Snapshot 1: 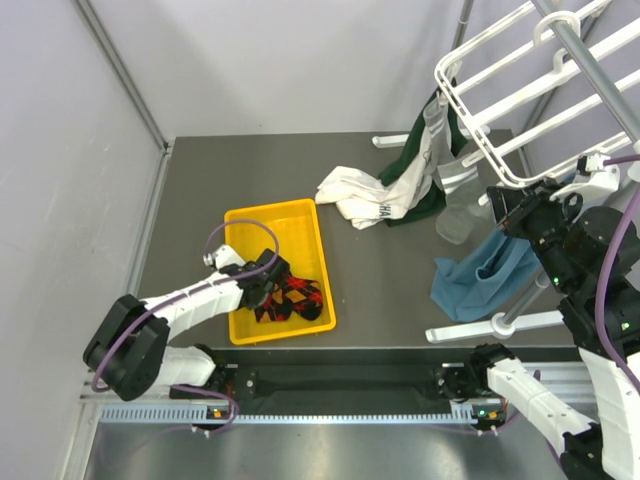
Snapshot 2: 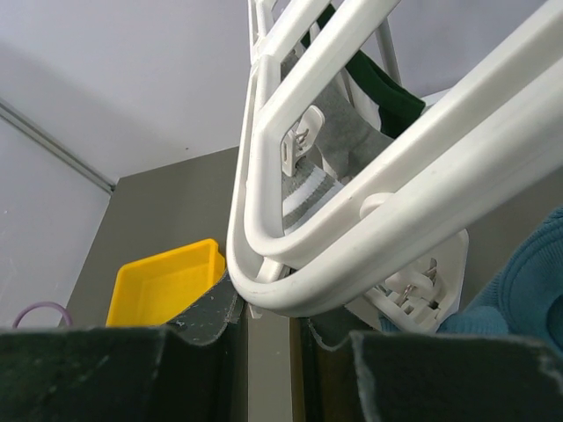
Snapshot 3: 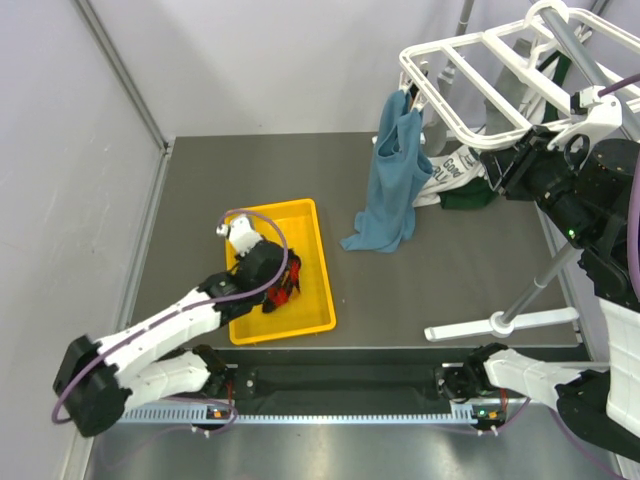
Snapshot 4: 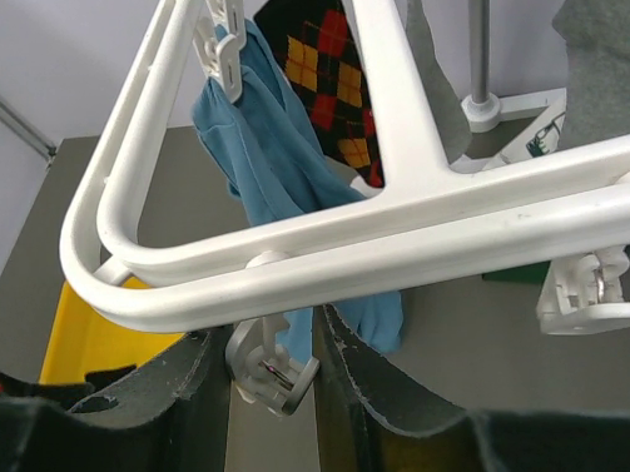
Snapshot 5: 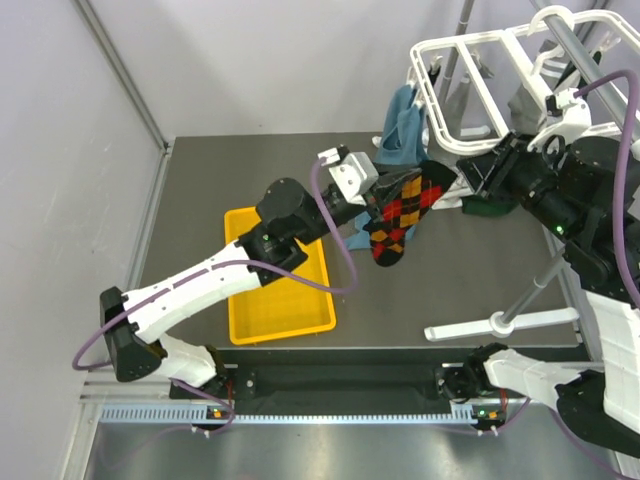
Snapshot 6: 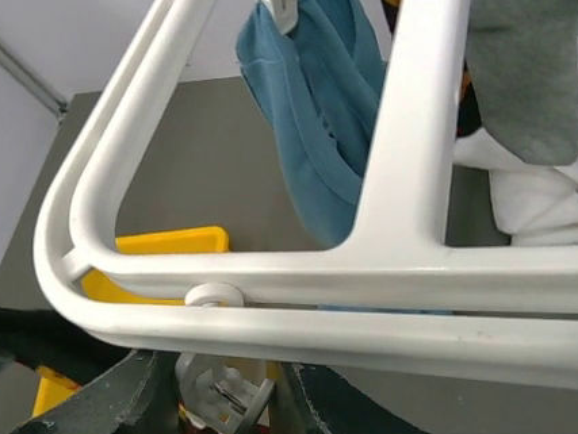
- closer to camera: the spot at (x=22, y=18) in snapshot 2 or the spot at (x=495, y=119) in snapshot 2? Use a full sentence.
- Between the spot at (x=22, y=18) in snapshot 2 and the spot at (x=495, y=119) in snapshot 2, the one more in the foreground is the spot at (x=495, y=119) in snapshot 2.
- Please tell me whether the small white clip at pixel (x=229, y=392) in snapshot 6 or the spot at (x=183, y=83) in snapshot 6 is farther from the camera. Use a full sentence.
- Of the small white clip at pixel (x=229, y=392) in snapshot 6 and the spot at (x=183, y=83) in snapshot 6, the more distant from the viewpoint is the spot at (x=183, y=83) in snapshot 6.
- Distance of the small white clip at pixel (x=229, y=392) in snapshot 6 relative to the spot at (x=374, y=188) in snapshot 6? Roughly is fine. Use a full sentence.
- The real-world distance between the spot at (x=374, y=188) in snapshot 6 and the small white clip at pixel (x=229, y=392) in snapshot 6 is approximately 6 cm.
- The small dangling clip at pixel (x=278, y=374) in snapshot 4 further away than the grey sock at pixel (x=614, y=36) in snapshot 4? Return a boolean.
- False
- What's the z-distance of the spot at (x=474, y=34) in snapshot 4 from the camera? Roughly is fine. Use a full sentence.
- From where the picture was taken, the spot at (x=474, y=34) in snapshot 4 is about 61 cm away.
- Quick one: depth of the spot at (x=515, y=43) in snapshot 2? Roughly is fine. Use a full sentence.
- The spot at (x=515, y=43) in snapshot 2 sits 7 cm from the camera.
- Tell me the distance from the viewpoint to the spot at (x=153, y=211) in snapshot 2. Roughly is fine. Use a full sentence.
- From the lens, the spot at (x=153, y=211) in snapshot 2 is about 90 cm away.
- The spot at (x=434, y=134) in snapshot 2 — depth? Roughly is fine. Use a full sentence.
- The depth of the spot at (x=434, y=134) in snapshot 2 is 7 cm.
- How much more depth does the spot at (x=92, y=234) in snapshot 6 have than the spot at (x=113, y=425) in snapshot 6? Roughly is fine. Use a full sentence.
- From the viewpoint, the spot at (x=92, y=234) in snapshot 6 is farther than the spot at (x=113, y=425) in snapshot 6 by approximately 5 cm.
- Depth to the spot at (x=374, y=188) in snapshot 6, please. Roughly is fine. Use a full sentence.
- The distance between the lens and the spot at (x=374, y=188) in snapshot 6 is 11 cm.
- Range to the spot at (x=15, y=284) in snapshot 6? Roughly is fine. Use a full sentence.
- The range from the camera to the spot at (x=15, y=284) in snapshot 6 is 84 cm.
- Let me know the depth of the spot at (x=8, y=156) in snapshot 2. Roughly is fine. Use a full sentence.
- Looking through the camera, the spot at (x=8, y=156) in snapshot 2 is about 84 cm away.
